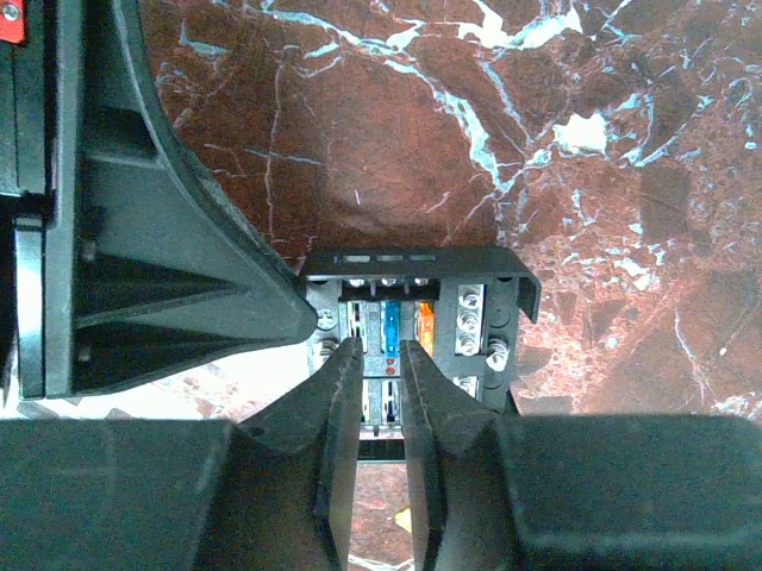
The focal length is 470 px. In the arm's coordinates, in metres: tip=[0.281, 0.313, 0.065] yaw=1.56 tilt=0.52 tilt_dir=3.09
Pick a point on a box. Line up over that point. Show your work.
Box: pixel (411, 261)
Where the gripper would land: (367, 312)
Gap right in the image ~ 0.016 m
Gap up in the image ~ 0.019 m
Image right, in the arm's axes = (cos(yaw), sin(yaw)) = (cos(1.56), sin(1.56)) = (0.011, 1.000)
Image up, in the arm's axes = (-sin(yaw), cos(yaw)) = (-1.000, 0.011)
Move = gap right * image right + gap up * image up = 0.016 * (0.011, 1.000) + 0.019 * (-1.000, 0.011) = (-0.019, 0.016) m
Target = tip + move = (0.281, 0.313) + (-0.019, 0.016) = (0.262, 0.329) m
Length of the move = sqrt((-0.019)**2 + 0.016**2) = 0.025 m
Lined up to begin with (within 0.02 m)? 0.025 >= 0.02, so no
